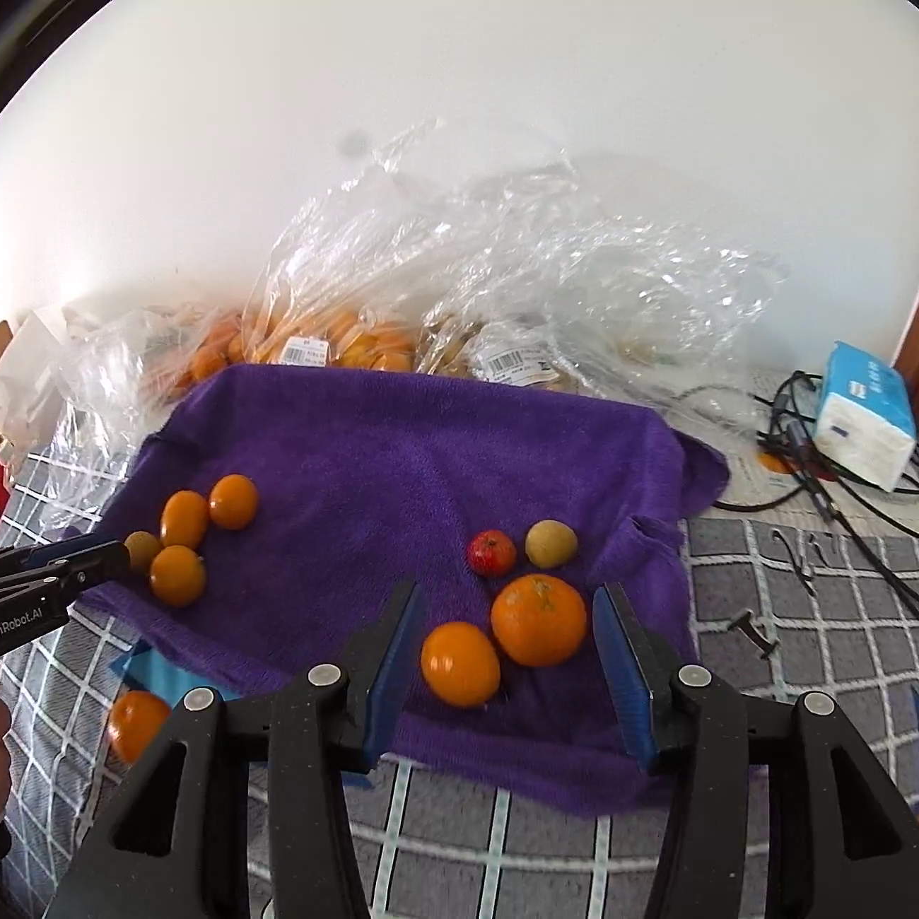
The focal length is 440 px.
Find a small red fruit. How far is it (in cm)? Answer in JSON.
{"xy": [490, 552], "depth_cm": 20.4}
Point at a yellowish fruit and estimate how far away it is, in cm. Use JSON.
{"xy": [550, 542], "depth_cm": 20.7}
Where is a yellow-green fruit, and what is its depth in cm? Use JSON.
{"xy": [142, 548], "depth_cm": 18.9}
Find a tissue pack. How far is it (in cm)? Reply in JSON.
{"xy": [864, 418], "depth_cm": 24.8}
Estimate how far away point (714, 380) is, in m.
0.317
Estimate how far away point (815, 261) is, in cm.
30.5
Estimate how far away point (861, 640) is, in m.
0.179
